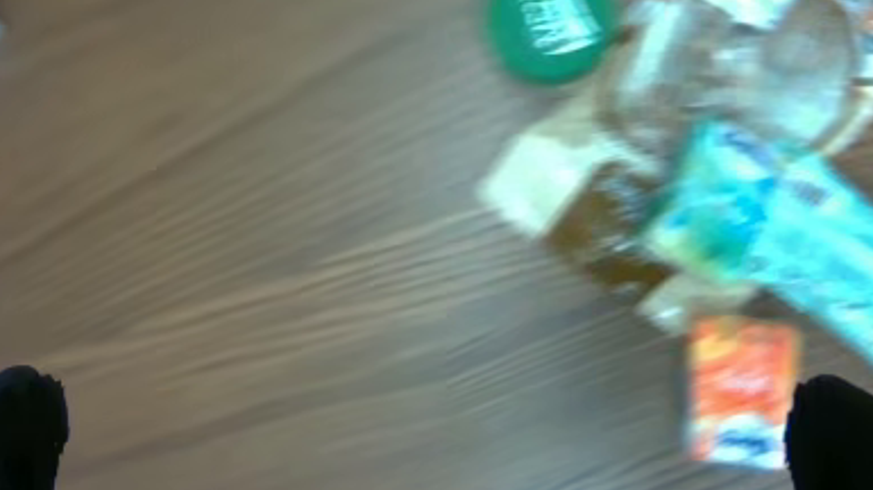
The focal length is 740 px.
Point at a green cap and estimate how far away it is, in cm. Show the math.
Position in the image: (549, 10)
Edges: (488, 15), (613, 15)
Apparent size = 613 - 488 = 125 px
True size ≈ 5.9 cm
Depth = focal length × true size / apparent size = 740 × 5.9 / 125 = 34.9 cm
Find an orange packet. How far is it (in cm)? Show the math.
Position in the image: (742, 348)
Edges: (727, 464), (748, 318)
Apparent size = √((748 - 727)² + (464 - 318)²) = 148 px
True size ≈ 7.7 cm
Depth = focal length × true size / apparent size = 740 × 7.7 / 148 = 38.5 cm
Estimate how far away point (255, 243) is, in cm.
46.3
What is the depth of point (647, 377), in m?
0.417
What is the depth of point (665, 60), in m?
0.406
